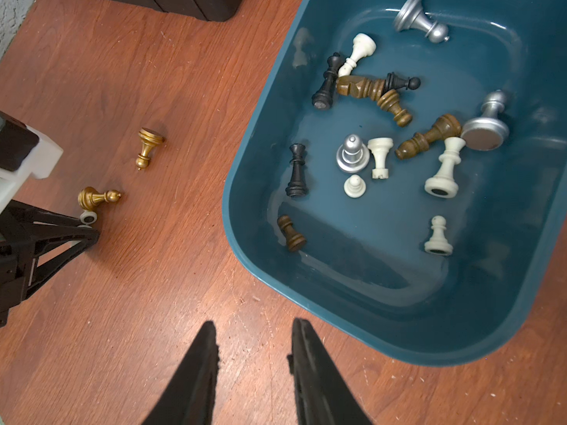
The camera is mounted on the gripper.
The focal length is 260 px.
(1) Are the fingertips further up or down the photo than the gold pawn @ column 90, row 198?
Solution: Down.
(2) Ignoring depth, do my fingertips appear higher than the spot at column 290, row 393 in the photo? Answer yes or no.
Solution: Yes.
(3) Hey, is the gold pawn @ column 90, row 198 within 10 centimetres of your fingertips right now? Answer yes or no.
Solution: No.
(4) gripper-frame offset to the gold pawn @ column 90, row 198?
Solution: 18.6 centimetres left, then 4.6 centimetres down, then 18.5 centimetres forward.
